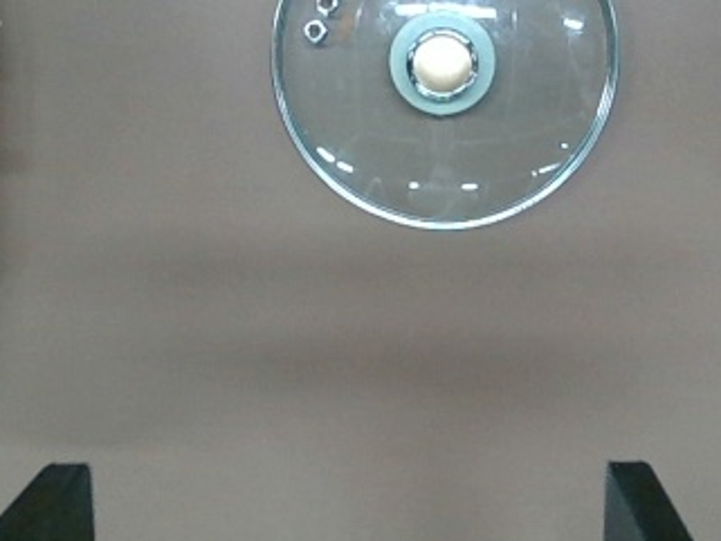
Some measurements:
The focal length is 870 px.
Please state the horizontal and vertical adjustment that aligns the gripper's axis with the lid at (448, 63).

The alignment correction needed for the lid at (448, 63) in the gripper frame is 3.7 centimeters right and 8.5 centimeters up.

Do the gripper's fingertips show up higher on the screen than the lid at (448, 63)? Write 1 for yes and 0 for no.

0.

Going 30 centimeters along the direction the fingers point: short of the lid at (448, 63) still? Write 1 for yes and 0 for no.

1

